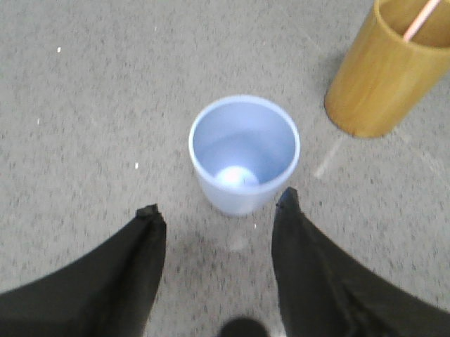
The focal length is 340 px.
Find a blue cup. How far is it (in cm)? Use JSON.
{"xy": [244, 152], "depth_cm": 31.8}
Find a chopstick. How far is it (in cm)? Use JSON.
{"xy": [422, 17], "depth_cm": 29.2}
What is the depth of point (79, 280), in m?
0.072
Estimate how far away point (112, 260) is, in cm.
8.1
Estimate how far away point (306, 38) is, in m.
0.430
